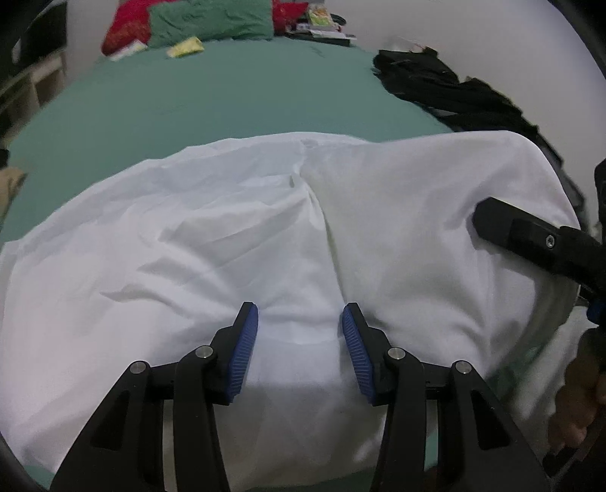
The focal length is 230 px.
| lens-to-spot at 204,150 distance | 18.8 centimetres |
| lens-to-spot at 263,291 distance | 13.0 centimetres |
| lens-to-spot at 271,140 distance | 20.1 centimetres |
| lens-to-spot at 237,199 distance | 14.9 centimetres |
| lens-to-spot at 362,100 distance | 36.6 centimetres |
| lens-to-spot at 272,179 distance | 17.0 centimetres |
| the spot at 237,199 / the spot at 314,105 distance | 25.2 centimetres |
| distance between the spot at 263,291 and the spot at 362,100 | 40.9 centimetres |
